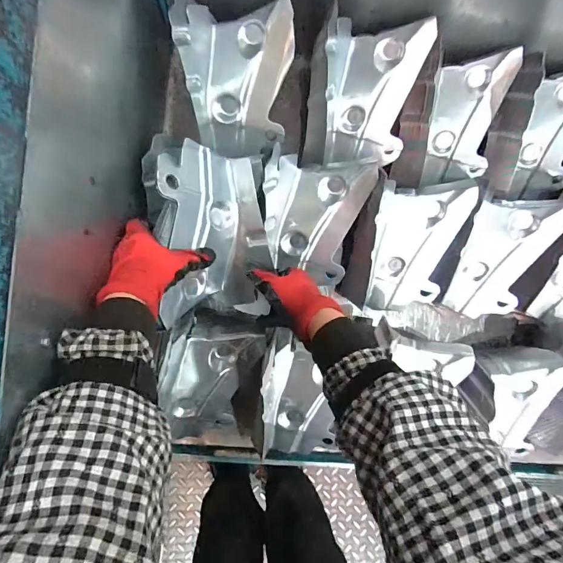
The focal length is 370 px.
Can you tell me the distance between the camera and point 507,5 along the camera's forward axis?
47.7 centimetres

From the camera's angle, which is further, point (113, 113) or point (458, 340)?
point (458, 340)

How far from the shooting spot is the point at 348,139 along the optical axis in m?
0.523

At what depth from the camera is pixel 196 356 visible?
48.9cm

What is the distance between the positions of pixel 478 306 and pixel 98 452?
1.836ft

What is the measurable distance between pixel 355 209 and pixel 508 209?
0.225 m

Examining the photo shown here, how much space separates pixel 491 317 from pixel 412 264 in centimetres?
21.3

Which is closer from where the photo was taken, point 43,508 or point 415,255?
point 43,508

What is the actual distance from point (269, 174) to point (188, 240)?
130 millimetres

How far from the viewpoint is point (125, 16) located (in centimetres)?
35.2

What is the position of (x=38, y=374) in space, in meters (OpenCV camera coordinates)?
(-0.177, 0.067, 0.261)

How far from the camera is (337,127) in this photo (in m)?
0.513

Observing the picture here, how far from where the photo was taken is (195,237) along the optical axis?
413 mm

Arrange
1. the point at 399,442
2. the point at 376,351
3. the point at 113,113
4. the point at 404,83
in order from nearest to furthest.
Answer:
the point at 399,442, the point at 376,351, the point at 113,113, the point at 404,83

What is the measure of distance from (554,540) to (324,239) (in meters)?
0.374

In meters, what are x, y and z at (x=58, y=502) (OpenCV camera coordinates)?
(-0.113, 0.111, 0.183)

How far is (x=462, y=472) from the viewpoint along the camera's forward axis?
223 mm

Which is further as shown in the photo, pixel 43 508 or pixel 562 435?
pixel 562 435

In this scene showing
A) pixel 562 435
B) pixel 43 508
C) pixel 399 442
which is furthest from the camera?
pixel 562 435

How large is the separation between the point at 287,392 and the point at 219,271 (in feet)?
0.633

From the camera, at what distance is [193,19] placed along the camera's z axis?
18.06 inches

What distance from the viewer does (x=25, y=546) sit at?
0.166 metres

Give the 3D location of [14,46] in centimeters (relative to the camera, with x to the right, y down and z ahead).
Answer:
(-14.3, -12.6, 18.9)
